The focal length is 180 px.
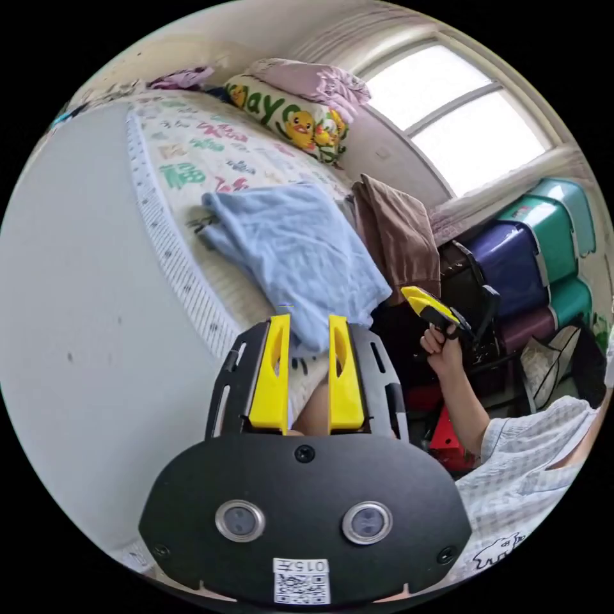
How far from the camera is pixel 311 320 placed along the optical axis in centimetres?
19.3

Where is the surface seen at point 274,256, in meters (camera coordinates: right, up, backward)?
(-0.040, 0.067, -0.203)

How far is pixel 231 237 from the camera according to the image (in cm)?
19.7

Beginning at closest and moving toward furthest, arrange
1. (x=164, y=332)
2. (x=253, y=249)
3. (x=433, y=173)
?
(x=164, y=332) < (x=253, y=249) < (x=433, y=173)

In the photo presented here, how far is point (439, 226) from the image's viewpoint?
2.534 ft

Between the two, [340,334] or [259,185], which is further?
[259,185]

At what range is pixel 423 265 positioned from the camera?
1.441 ft

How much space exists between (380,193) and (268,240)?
36.9cm

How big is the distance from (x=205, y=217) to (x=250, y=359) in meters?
0.240

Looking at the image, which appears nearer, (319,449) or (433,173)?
(319,449)

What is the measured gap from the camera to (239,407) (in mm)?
63

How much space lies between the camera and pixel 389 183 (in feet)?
3.016

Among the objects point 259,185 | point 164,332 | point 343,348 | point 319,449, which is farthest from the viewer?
point 259,185

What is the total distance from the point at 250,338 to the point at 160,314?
4.76 inches

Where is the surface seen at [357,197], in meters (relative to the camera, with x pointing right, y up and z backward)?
(0.129, 0.303, -0.405)

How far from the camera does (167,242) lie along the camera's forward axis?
0.539ft

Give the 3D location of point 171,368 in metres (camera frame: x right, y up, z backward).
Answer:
(-0.125, -0.050, -0.131)

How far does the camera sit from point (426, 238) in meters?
0.436

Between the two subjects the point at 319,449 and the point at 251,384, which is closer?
the point at 319,449

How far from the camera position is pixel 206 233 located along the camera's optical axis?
20.0 centimetres

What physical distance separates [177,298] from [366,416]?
0.194m

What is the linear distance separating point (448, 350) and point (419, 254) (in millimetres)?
295

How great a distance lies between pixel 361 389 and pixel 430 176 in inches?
54.00
